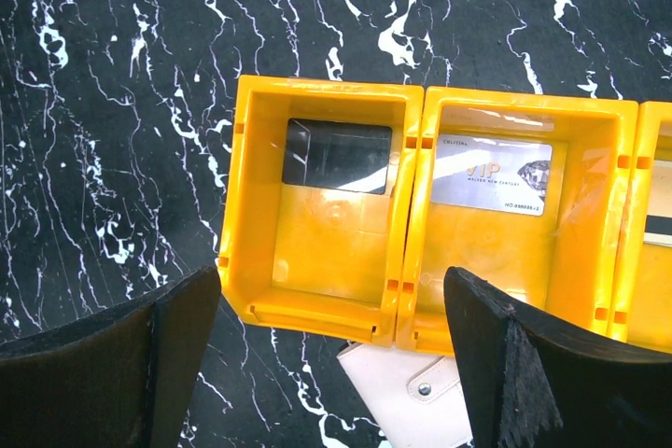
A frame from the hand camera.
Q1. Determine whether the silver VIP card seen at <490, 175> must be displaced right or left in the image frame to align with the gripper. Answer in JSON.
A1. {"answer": "left"}

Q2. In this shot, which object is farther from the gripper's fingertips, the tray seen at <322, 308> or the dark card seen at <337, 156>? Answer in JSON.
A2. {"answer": "dark card"}

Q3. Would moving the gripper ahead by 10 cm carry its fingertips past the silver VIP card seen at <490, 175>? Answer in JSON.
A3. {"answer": false}

